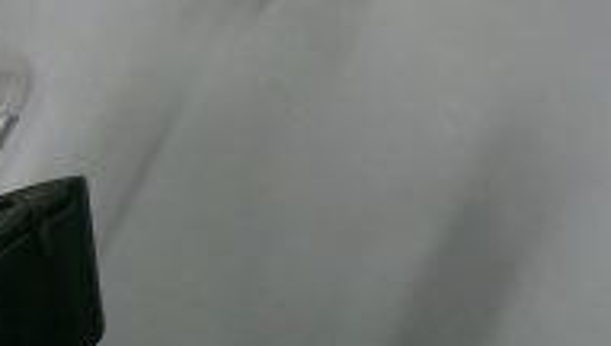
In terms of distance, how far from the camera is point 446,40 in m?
0.20

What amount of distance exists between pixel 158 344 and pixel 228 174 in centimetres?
4.9

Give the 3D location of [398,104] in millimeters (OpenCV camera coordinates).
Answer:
(26, -19, 194)

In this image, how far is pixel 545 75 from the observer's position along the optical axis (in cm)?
19.1

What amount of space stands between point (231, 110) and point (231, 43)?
0.78 inches

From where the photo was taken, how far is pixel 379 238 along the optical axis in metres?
0.19

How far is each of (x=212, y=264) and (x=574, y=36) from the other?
0.393ft

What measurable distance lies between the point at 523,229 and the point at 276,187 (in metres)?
0.07

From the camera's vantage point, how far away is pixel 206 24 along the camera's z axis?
0.665ft

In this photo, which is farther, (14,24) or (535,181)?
(14,24)

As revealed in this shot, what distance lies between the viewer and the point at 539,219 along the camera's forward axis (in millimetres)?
185

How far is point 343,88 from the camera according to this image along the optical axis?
19.6 cm

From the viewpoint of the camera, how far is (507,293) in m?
0.18

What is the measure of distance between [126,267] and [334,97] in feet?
0.24

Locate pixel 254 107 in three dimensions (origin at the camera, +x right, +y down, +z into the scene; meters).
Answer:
(-0.014, -0.018, 0.197)

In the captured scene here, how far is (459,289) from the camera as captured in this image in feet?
0.60

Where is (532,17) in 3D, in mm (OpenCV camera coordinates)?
(65, -45, 194)

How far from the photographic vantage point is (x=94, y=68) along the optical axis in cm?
20.3
